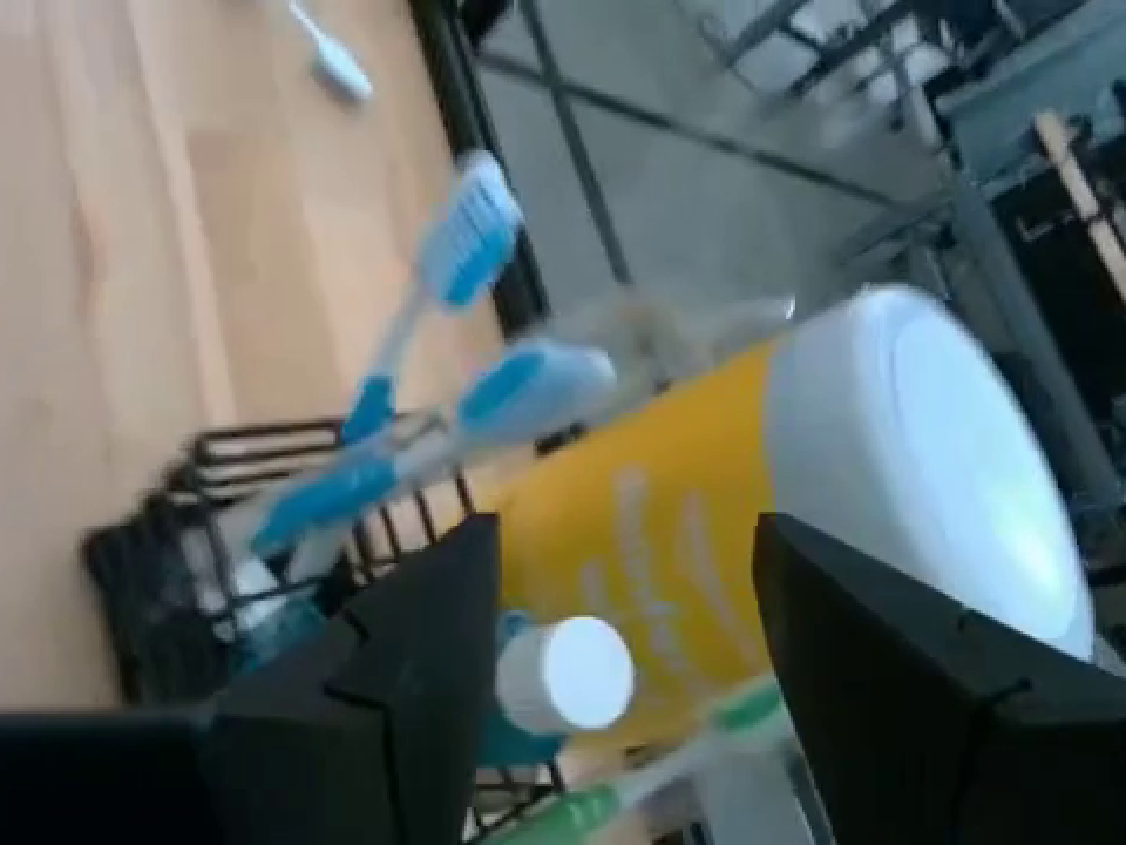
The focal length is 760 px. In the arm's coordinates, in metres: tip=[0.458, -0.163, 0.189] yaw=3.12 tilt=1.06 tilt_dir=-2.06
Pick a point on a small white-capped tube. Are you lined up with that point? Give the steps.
Small white-capped tube: at (571, 672)
Going straight down, the gripper lands at: (207, 717)
Gap right in the picture ~ 0.026 m
Gap up in the picture ~ -0.006 m (measured in the arm's xy plane; from this camera angle, the point appears above the landing spot)
Picture right, in the arm's axes = (cos(yaw), sin(yaw)) = (cos(3.12), sin(3.12)) = (-1.000, 0.022)
Picture up, in the arm's axes = (-sin(yaw), cos(yaw)) = (-0.022, -1.000)
Move = gap right * picture right + gap up * picture up = 0.026 * (-1.000, 0.022) + (-0.006) * (-0.022, -1.000) = (-0.026, 0.007) m
Goal = tip + move = (0.458, -0.163) + (-0.026, 0.007) = (0.432, -0.156) m
Length of the move = sqrt((-0.026)**2 + 0.007**2) = 0.027 m
Lined up (within 0.02 m)? 0.027 >= 0.02, so no
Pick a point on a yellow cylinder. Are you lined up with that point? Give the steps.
Yellow cylinder: at (761, 491)
Going straight down, the gripper lands at: (207, 717)
Gap right in the picture ~ 0.061 m
Gap up in the picture ~ 0.034 m
Picture right, in the arm's axes = (cos(yaw), sin(yaw)) = (cos(3.12), sin(3.12)) = (-1.000, 0.022)
Picture up, in the arm's axes = (-sin(yaw), cos(yaw)) = (-0.022, -1.000)
Move = gap right * picture right + gap up * picture up = 0.061 * (-1.000, 0.022) + 0.034 * (-0.022, -1.000) = (-0.062, -0.033) m
Goal = tip + move = (0.458, -0.163) + (-0.062, -0.033) = (0.396, -0.196) m
Length of the move = sqrt((-0.062)**2 + (-0.033)**2) = 0.070 m
Lined up (within 0.02 m)? 0.070 >= 0.02, so no
